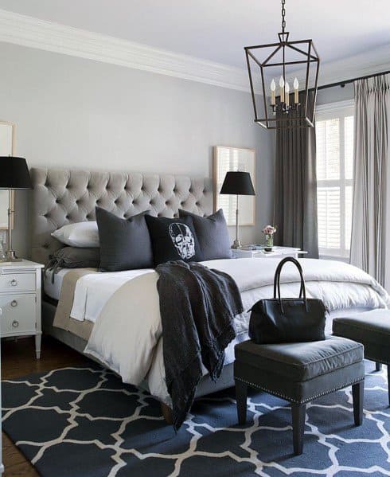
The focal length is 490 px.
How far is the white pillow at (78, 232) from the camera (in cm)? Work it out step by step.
Edge pixels: (50, 234), (98, 234)
Real span: about 39.4 cm
Span in pixels = 98 - 50 = 48 px
Depth = focal length * real span / span in pixels = 490 * 39.4 / 48 = 402.2 cm
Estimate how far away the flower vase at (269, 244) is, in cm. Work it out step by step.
Edge pixels: (269, 233), (268, 252)
Real span: about 19.9 cm
Span in pixels = sqrt((269 - 268)^2 + (252 - 233)^2) = 19 px
Depth = focal length * real span / span in pixels = 490 * 19.9 / 19 = 513.2 cm
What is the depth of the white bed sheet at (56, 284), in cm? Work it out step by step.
Edge pixels: (57, 271), (57, 300)
Real span: about 23.4 cm
Span in pixels = 300 - 271 = 29 px
Depth = focal length * real span / span in pixels = 490 * 23.4 / 29 = 395.4 cm
